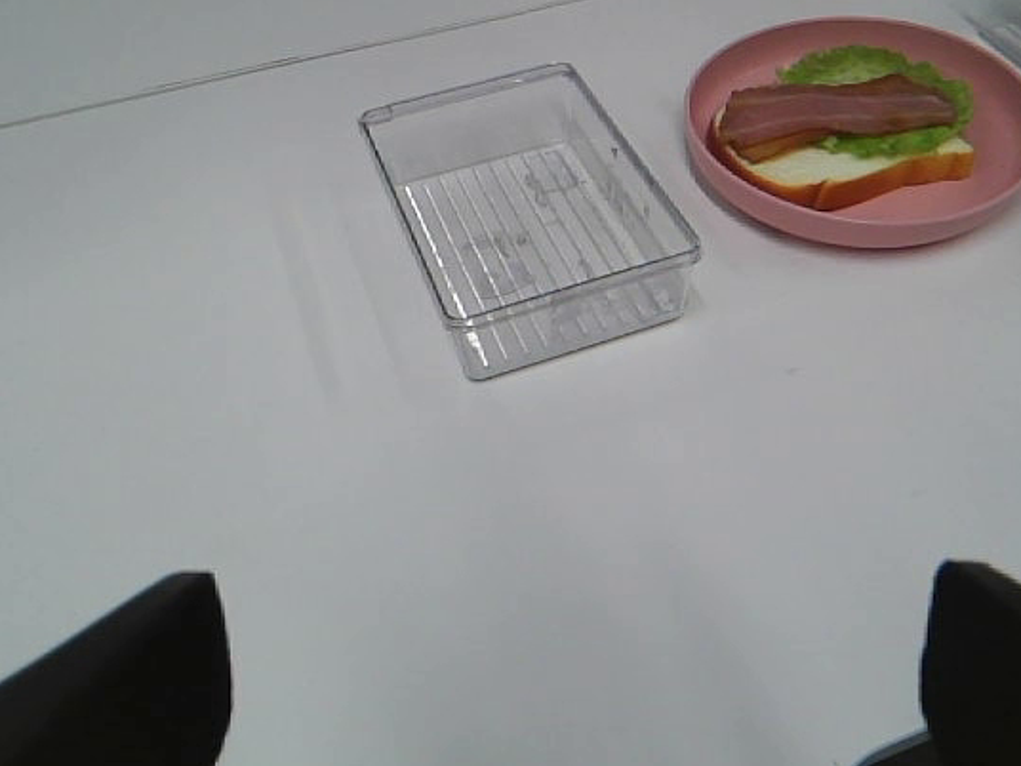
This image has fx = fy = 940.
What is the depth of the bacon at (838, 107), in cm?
57.1
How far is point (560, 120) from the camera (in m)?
0.59
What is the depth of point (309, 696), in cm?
37.2
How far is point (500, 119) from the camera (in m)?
0.58
